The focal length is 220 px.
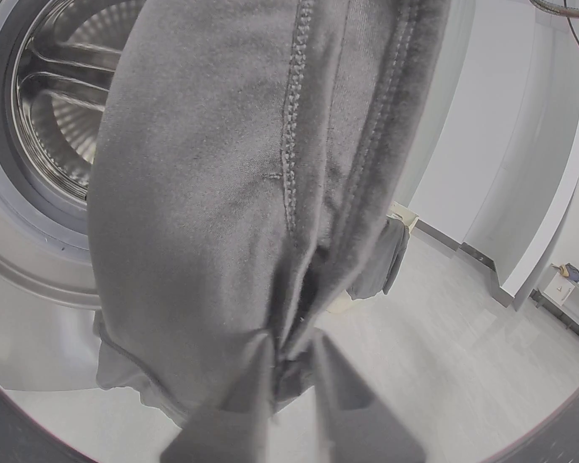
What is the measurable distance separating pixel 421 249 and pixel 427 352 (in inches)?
45.44

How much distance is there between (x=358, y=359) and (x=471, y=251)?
2.287 metres

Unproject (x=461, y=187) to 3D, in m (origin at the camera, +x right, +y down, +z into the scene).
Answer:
(1.739, -0.417, 1.816)

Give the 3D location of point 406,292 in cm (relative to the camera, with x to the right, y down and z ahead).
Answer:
(54.7, 29.4, 93.8)

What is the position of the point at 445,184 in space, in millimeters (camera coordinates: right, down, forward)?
(1613, -464, 1925)

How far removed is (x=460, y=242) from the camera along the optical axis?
1894 millimetres

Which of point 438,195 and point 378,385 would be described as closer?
point 378,385

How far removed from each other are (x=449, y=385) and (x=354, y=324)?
380 mm

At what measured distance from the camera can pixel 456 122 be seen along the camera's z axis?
1.713 metres

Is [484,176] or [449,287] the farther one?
[484,176]

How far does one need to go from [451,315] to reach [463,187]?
1.588 meters

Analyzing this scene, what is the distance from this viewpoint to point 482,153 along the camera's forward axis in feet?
5.287

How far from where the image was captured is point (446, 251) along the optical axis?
70.63 inches

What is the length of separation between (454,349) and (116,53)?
1297 mm

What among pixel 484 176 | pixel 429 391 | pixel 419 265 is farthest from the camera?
pixel 484 176

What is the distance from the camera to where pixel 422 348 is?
637 millimetres

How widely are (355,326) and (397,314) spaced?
0.234m

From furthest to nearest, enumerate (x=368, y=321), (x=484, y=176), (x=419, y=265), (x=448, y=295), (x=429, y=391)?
(x=484, y=176) > (x=419, y=265) > (x=448, y=295) > (x=368, y=321) > (x=429, y=391)

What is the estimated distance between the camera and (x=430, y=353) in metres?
0.622

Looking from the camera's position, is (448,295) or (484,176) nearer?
(448,295)

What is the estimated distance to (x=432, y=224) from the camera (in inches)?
81.53

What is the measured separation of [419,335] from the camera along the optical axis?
0.695 metres

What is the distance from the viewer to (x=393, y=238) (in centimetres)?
52.8
